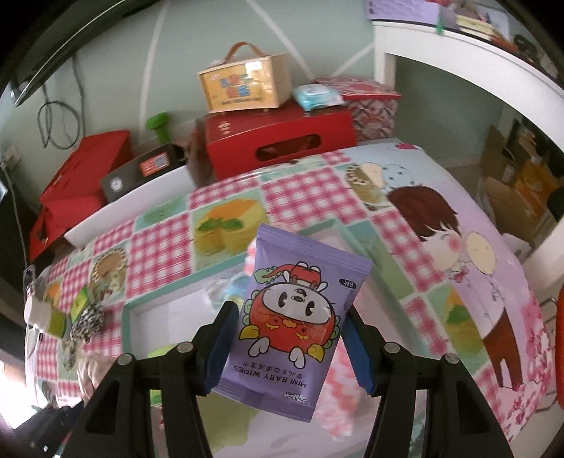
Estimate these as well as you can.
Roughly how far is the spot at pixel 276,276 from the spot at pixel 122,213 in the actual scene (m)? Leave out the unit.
0.455

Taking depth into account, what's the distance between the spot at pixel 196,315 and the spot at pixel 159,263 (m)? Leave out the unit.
0.114

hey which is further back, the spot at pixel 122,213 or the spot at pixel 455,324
spot at pixel 122,213

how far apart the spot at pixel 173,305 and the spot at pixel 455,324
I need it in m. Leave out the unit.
0.338

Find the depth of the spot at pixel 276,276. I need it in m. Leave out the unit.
0.105

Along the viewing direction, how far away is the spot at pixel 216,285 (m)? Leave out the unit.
0.239

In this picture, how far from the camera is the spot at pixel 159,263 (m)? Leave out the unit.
0.283

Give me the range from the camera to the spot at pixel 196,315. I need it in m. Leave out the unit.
0.230

